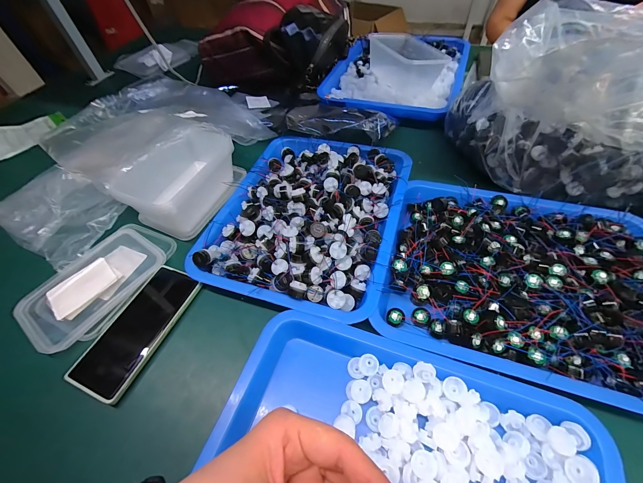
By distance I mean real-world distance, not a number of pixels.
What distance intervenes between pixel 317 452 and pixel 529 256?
316mm

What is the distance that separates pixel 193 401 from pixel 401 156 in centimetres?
44.6

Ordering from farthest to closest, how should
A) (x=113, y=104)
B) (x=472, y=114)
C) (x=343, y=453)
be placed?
1. (x=113, y=104)
2. (x=472, y=114)
3. (x=343, y=453)

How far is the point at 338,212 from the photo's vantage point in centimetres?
41.4

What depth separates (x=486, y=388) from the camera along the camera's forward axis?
11.67 inches

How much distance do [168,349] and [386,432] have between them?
0.262m

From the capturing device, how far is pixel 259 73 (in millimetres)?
716

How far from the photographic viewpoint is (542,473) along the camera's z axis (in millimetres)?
246

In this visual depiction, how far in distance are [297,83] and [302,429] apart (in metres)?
0.717

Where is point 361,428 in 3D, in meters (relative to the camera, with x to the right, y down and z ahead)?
(0.039, 0.181, 0.280)

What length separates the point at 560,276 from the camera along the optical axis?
1.056 feet

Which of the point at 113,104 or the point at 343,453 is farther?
the point at 113,104

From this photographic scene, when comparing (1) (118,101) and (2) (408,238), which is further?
(1) (118,101)

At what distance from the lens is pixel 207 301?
15.05 inches

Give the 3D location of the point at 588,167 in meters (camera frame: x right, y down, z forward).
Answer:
(0.357, -0.099, 0.387)

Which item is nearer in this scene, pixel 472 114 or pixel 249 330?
pixel 249 330

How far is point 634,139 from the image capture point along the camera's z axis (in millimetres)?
347

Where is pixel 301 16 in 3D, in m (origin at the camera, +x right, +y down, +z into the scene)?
(-0.046, -0.526, 0.676)

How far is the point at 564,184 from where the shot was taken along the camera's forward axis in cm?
40.8

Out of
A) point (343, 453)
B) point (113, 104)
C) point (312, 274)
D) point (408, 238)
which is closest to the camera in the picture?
point (343, 453)

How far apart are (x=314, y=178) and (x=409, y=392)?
341 mm

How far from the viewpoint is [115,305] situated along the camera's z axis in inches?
14.75

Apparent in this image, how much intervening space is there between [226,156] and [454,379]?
16.62 inches
